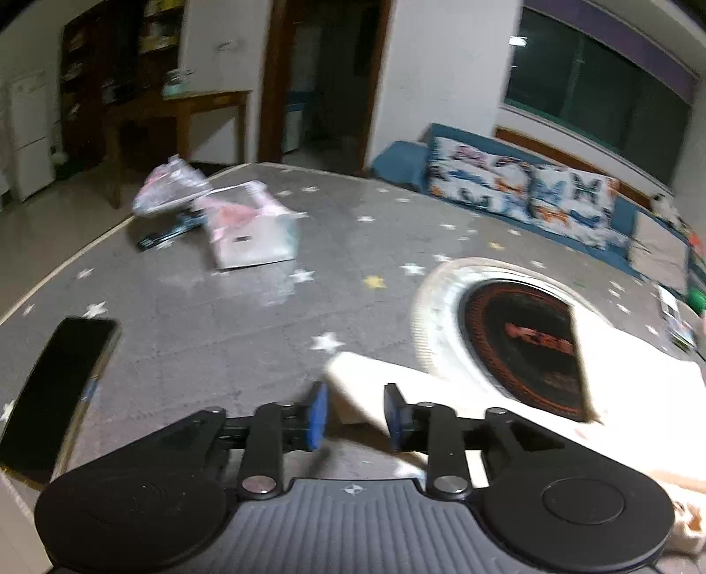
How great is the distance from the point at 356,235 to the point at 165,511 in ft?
1.34

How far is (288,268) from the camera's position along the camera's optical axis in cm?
34.5

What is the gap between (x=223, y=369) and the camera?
23.1cm

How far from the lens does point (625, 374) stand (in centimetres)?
28.5

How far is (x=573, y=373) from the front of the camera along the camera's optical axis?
0.29 metres

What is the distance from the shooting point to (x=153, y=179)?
0.33m

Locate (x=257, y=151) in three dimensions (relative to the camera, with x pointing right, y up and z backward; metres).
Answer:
(-0.745, 1.206, -2.207)

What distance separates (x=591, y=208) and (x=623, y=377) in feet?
6.20

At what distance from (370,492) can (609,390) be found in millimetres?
335

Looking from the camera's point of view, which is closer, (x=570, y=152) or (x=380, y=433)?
(x=380, y=433)

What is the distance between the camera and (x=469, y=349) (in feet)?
0.97

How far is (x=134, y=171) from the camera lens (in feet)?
7.39

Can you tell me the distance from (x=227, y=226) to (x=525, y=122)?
256.0cm

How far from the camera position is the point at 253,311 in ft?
0.93

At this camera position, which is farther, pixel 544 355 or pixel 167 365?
pixel 544 355

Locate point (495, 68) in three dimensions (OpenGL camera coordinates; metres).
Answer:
(0.882, 1.519, -1.501)

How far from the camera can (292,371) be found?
24.0 centimetres

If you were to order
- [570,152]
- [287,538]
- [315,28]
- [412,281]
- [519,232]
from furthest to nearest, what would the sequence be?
[315,28] > [570,152] > [519,232] > [412,281] > [287,538]

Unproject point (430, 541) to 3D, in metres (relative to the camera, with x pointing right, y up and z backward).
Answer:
(0.013, -0.040, -0.045)

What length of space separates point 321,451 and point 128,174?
3.12 meters

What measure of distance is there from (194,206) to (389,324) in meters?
0.26

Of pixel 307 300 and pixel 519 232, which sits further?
pixel 519 232

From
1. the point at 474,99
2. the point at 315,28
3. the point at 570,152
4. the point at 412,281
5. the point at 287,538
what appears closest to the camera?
the point at 287,538
